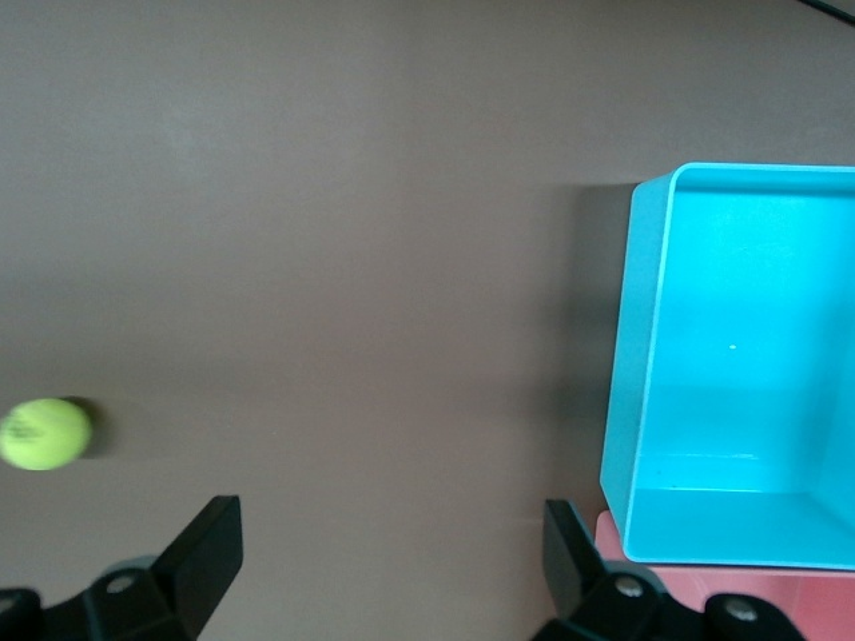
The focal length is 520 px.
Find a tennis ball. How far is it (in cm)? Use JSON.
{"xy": [44, 434], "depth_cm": 46.8}
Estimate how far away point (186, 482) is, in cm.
52.6
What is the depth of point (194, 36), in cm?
42.8
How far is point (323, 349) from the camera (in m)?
0.49
